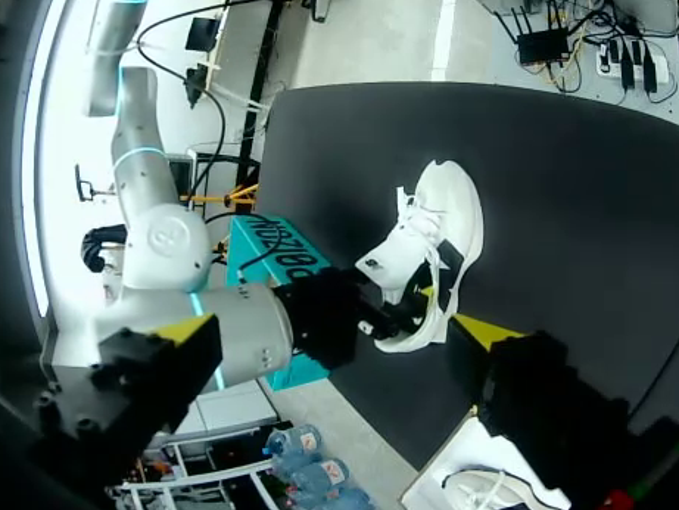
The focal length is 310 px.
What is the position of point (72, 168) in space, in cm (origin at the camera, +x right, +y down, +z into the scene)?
(-263.5, -73.5, 212.6)

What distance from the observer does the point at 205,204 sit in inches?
121.73

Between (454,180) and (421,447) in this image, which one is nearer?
(454,180)

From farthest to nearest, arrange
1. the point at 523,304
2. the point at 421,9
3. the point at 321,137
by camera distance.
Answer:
the point at 421,9
the point at 321,137
the point at 523,304

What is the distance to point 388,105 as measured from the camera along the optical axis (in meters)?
0.546

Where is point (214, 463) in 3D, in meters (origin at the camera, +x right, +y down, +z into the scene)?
(-1.060, 1.905, 2.135)

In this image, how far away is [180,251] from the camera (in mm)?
258

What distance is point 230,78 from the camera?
108.90 inches

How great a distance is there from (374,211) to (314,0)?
230.6cm

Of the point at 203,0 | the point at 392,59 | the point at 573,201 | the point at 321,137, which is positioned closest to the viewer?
the point at 573,201

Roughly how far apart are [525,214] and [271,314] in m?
0.334

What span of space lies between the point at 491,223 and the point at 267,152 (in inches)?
33.23

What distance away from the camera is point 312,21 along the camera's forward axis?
2.124 m

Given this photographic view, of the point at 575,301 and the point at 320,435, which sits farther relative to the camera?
the point at 320,435

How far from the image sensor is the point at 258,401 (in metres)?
3.015

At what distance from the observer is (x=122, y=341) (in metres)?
0.067

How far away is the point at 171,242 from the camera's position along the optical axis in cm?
25.4

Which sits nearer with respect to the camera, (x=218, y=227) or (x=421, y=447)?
(x=421, y=447)

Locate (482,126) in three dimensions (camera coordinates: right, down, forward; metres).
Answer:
(0.214, -0.182, 0.394)

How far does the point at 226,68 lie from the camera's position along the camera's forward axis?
8.806ft

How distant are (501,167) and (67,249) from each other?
374.0cm

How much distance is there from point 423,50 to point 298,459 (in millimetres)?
2910

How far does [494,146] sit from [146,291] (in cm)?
45.8
